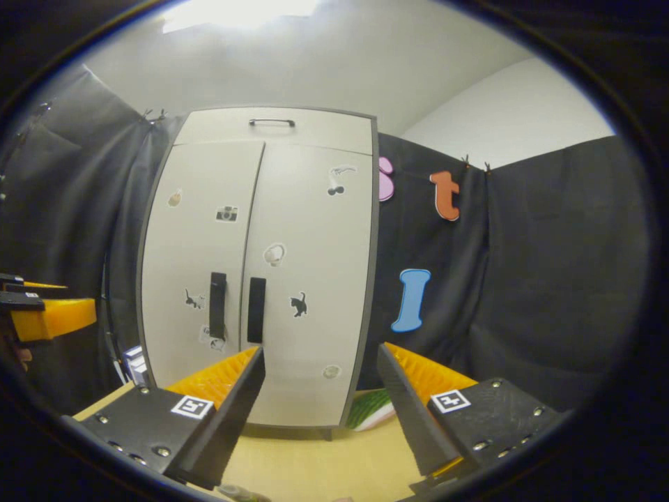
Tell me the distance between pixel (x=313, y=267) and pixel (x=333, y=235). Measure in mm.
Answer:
It comes to 76 millimeters.
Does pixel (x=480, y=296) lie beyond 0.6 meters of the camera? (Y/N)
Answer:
Y.
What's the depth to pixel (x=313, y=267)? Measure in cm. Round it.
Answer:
Depth: 39 centimeters.
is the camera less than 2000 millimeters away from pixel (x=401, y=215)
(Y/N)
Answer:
Y.
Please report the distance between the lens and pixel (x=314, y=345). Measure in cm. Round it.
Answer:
It's about 37 centimeters away.
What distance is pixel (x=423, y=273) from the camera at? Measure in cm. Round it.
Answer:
95 centimeters or so.
